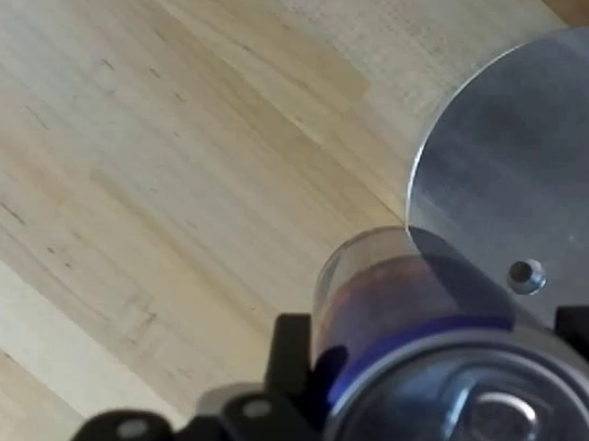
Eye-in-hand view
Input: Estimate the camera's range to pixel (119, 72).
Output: 343mm
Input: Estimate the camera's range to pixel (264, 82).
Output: 337mm
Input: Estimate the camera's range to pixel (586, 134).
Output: 309mm
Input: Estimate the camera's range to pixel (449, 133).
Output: 314mm
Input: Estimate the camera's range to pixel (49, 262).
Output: 358mm
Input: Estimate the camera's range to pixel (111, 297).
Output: 358mm
